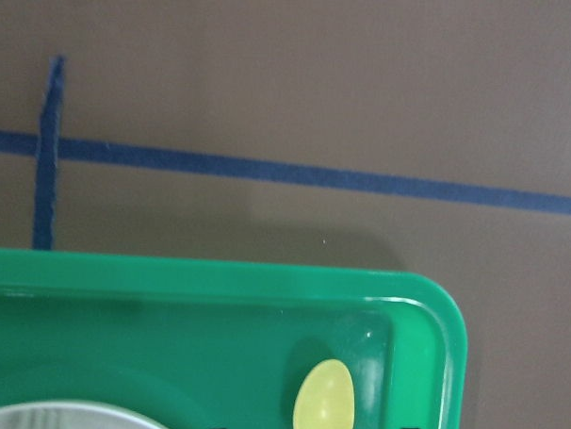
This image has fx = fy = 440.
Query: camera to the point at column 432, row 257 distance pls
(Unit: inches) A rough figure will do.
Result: 9 inches.
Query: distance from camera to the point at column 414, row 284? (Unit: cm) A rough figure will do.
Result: 19 centimetres.
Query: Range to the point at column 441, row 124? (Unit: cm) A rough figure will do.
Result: 22 centimetres.
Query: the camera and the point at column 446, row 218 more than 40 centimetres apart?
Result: No.
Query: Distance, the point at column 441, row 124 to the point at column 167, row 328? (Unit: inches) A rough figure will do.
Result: 7 inches.
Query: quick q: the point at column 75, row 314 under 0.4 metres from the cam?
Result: Yes.
